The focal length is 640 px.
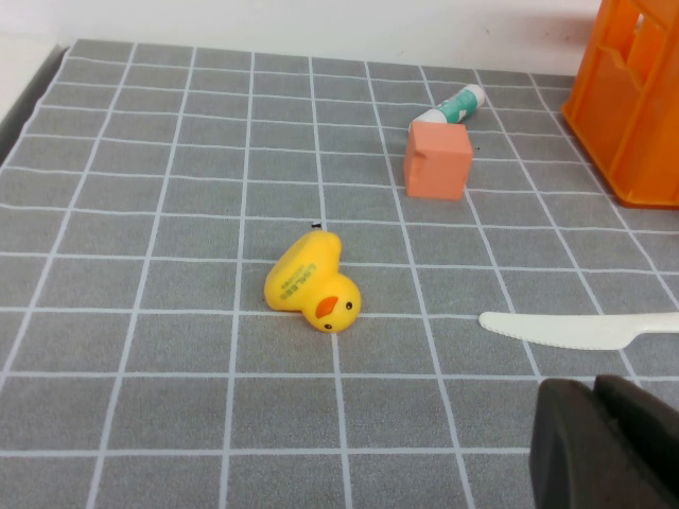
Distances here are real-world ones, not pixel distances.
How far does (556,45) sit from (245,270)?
0.408m

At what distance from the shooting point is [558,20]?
0.588 m

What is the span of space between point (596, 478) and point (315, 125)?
1.461 ft

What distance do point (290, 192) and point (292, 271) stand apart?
0.424ft

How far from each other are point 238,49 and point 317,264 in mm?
355

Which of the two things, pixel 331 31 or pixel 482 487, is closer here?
pixel 482 487

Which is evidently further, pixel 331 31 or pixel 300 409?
pixel 331 31

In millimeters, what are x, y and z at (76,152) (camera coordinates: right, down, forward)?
(-176, -76, 439)

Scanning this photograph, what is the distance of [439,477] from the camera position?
0.901 feet

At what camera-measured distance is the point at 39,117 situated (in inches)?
18.46

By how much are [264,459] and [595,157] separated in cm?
35.4

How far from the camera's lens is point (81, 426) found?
277 mm

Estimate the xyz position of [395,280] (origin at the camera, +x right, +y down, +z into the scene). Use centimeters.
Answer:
(3.4, 1.0, 36.8)

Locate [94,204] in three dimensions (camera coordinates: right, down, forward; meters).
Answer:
(-0.148, -0.037, 0.396)

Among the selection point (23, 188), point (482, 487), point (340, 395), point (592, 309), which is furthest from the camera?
point (23, 188)

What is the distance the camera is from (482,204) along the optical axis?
43.7 centimetres

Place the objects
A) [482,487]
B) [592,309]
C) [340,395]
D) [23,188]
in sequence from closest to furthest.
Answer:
[482,487], [340,395], [592,309], [23,188]

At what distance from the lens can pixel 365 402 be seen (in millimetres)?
300

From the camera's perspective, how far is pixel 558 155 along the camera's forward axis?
19.60 inches

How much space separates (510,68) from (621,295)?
315 millimetres

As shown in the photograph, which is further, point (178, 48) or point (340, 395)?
point (178, 48)

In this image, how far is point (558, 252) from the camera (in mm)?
402

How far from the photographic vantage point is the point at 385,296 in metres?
0.357
